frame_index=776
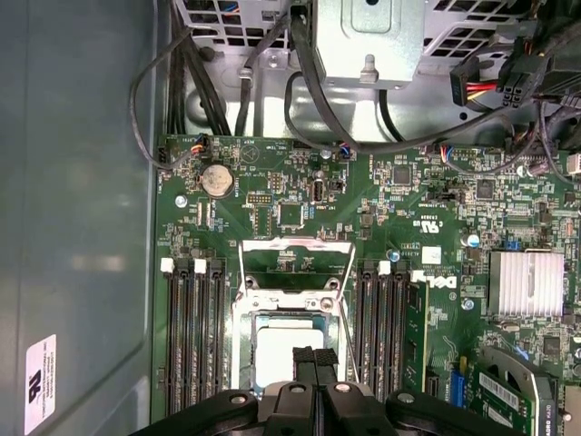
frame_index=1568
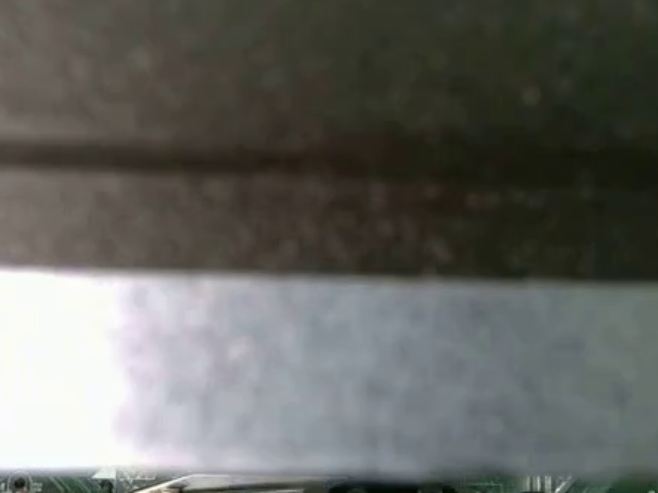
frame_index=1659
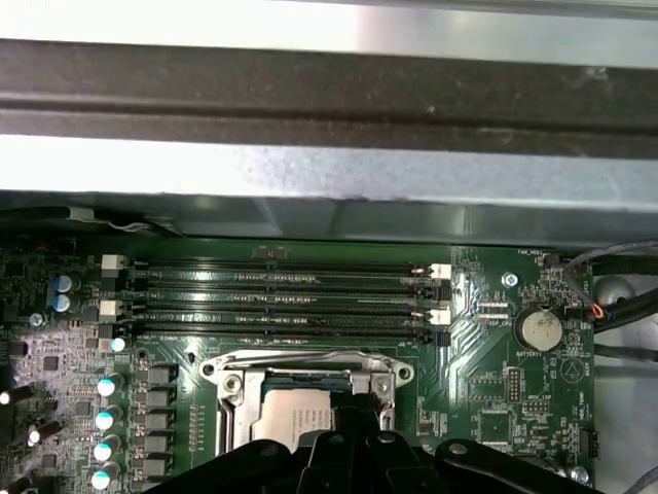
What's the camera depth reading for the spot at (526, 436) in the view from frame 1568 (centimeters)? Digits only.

11.7

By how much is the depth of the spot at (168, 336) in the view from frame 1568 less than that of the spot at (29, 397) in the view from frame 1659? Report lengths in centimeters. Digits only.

7.2

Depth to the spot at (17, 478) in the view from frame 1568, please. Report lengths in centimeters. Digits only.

16.4

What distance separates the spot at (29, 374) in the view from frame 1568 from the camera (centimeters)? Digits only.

11.5

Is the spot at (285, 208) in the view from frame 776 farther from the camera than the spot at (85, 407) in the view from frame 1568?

yes

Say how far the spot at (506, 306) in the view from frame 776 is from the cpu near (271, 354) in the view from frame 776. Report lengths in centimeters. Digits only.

15.7

